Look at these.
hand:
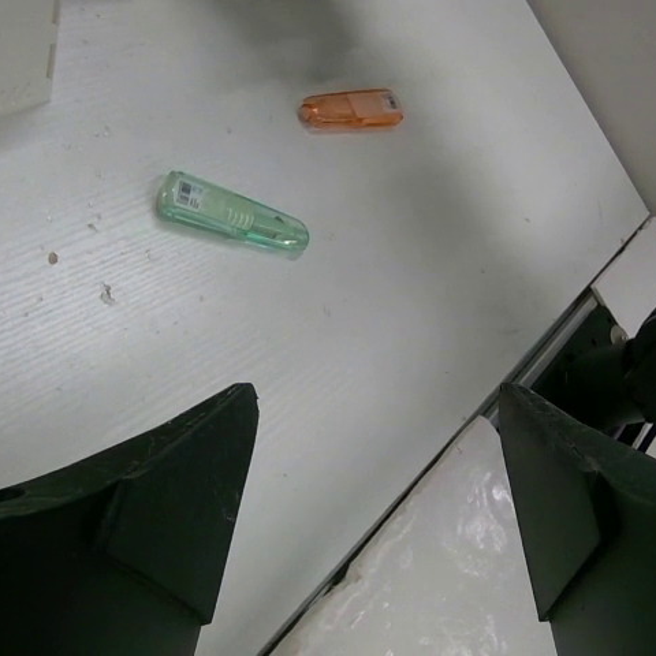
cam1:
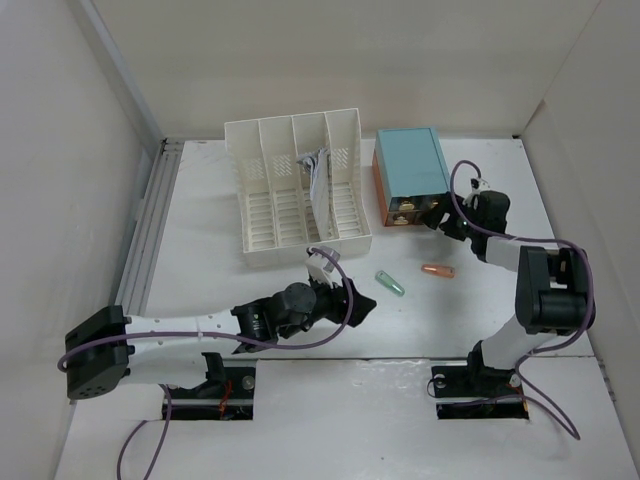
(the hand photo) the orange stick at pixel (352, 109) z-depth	15 in.
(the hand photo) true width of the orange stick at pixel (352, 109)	1 in.
